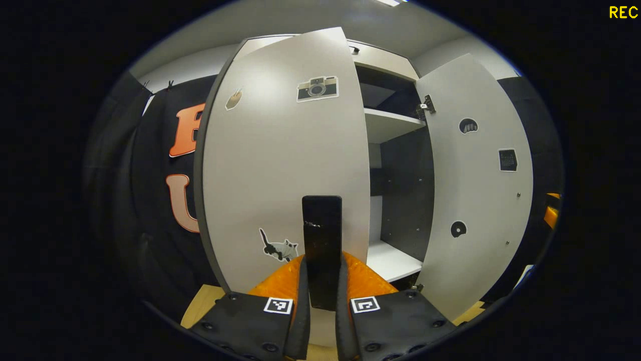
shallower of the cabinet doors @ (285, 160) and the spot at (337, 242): The spot at (337, 242)
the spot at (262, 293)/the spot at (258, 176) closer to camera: The spot at (262, 293)
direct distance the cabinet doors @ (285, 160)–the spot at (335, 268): 17.0 cm
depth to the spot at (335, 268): 11.3 cm
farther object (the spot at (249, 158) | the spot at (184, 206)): The spot at (184, 206)
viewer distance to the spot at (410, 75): 28.4 cm
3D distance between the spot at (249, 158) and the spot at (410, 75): 46.2 cm
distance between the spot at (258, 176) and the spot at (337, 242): 16.3 cm
